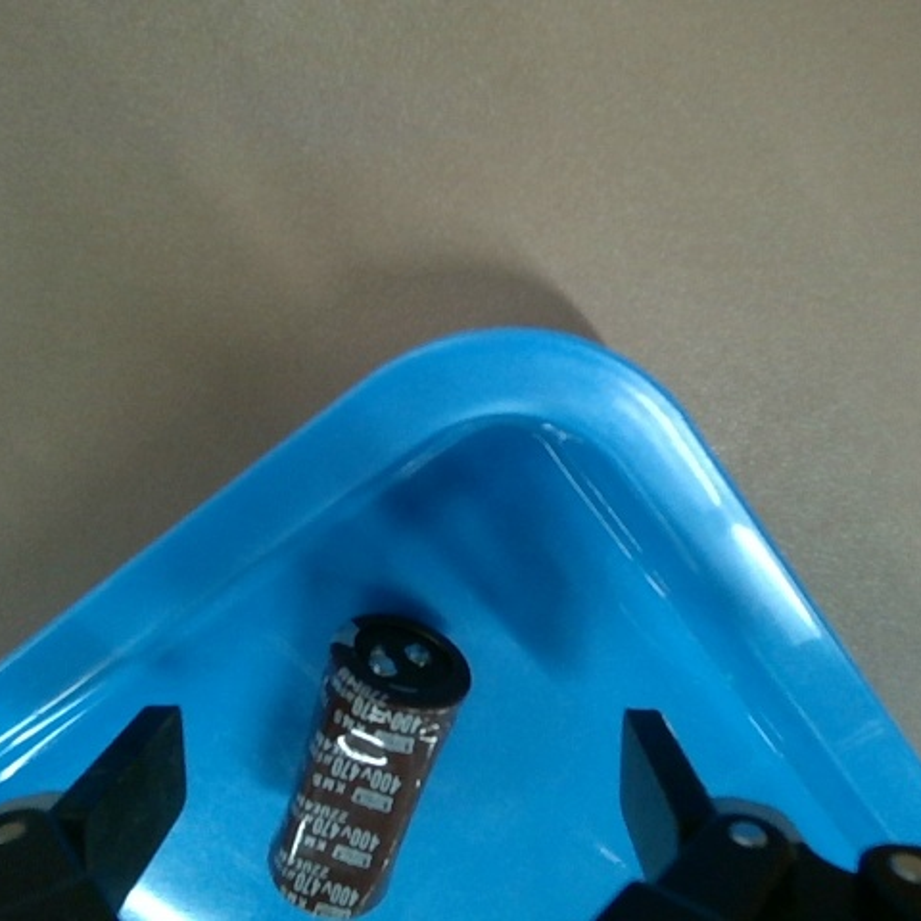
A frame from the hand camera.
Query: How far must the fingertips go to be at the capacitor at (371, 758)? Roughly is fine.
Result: about 2 centimeters
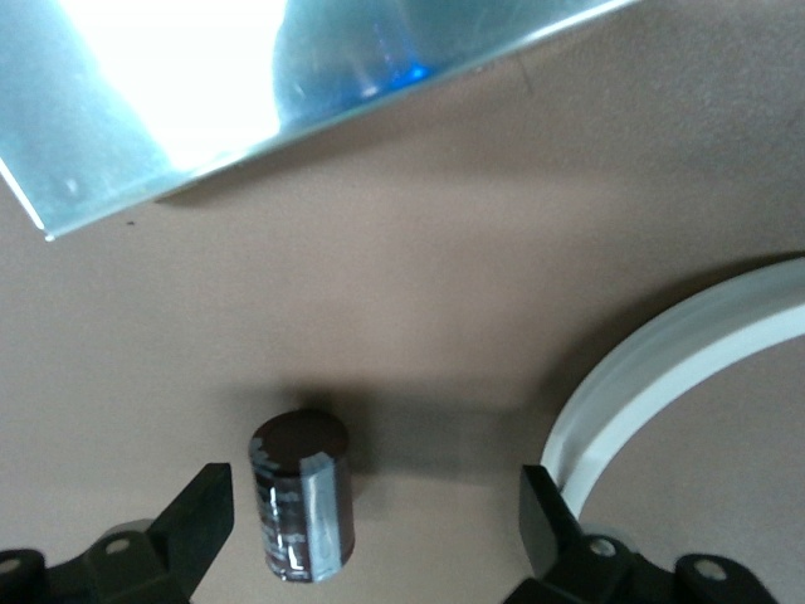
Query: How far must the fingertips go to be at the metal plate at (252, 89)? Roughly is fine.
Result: about 13 centimeters
